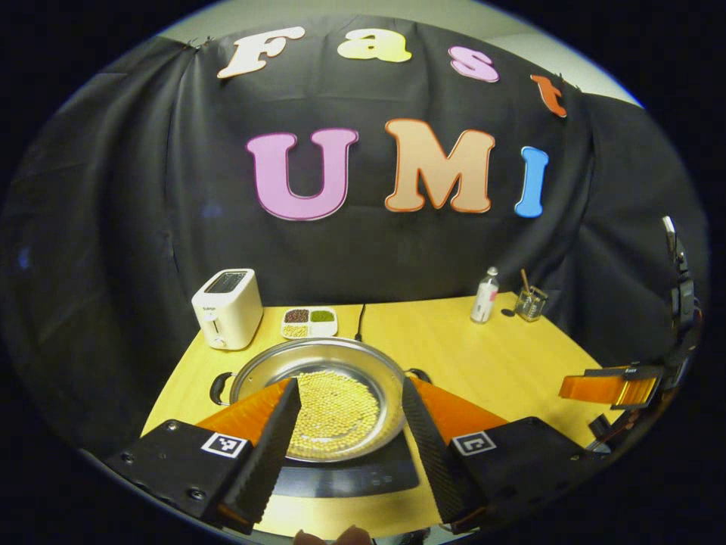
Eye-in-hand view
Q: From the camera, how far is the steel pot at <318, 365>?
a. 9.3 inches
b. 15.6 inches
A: b.
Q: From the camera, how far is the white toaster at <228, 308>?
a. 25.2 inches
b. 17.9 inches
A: b.
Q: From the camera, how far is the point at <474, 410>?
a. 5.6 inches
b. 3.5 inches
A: b.
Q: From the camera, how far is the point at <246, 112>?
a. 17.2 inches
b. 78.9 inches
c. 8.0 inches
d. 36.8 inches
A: a.
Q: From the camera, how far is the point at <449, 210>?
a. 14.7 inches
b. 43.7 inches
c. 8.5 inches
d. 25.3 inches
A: d.
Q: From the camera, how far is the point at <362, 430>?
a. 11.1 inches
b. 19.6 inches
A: a.
